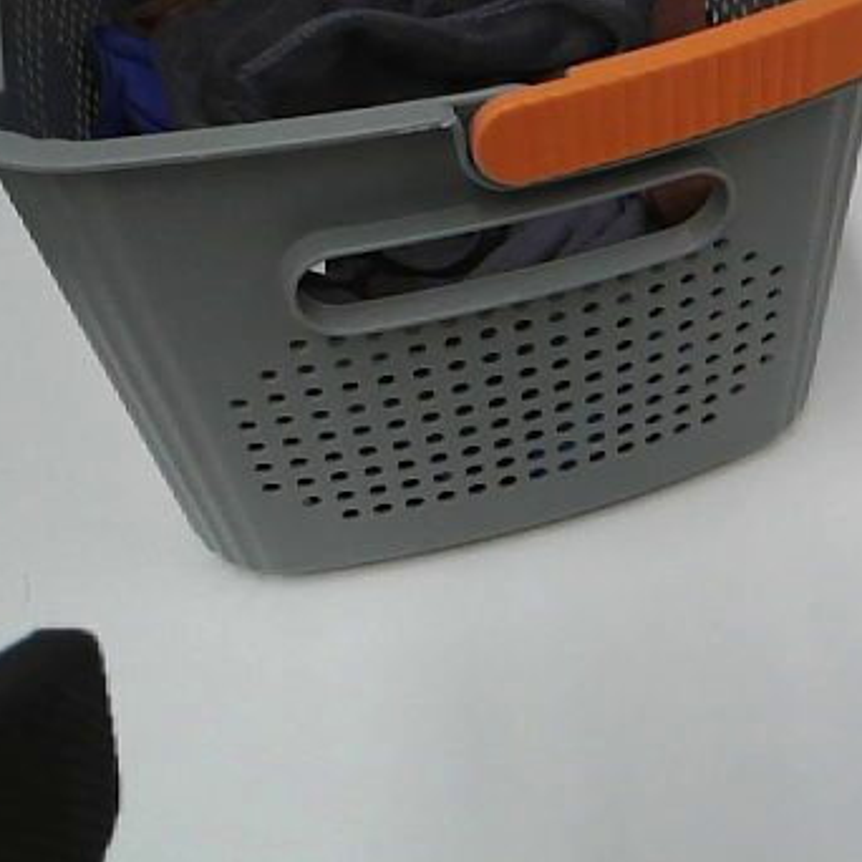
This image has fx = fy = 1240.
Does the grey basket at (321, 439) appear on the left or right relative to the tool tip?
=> left
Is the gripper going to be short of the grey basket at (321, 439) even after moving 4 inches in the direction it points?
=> Yes
